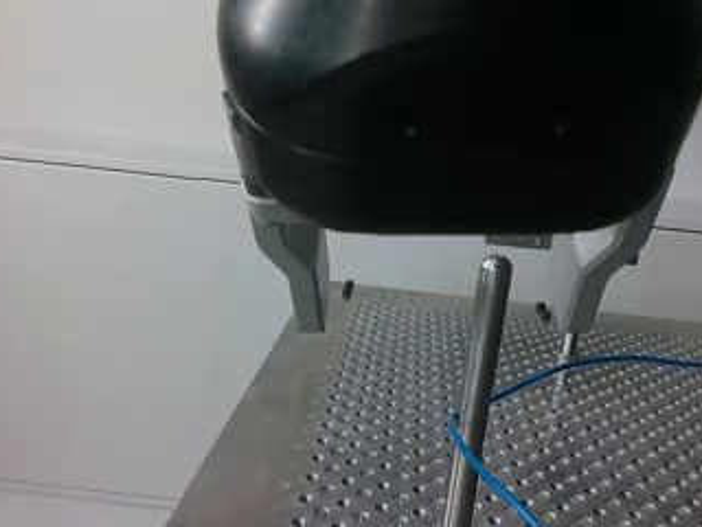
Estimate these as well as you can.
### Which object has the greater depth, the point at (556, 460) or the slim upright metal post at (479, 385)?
the point at (556, 460)

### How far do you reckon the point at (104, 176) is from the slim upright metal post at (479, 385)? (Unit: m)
1.11 m

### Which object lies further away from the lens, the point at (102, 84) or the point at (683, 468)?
the point at (102, 84)

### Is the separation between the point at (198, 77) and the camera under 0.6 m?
nope

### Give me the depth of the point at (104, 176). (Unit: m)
1.23 m

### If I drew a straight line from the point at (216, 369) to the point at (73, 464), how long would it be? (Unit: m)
0.38 m

